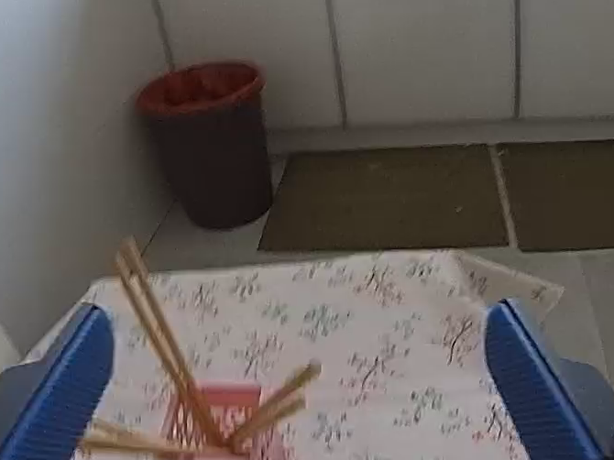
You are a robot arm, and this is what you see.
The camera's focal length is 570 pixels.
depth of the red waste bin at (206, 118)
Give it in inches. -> Around 41.5 in
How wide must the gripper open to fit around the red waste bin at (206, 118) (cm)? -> Around 22.8 cm
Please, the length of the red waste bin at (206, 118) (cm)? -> Around 36.7 cm
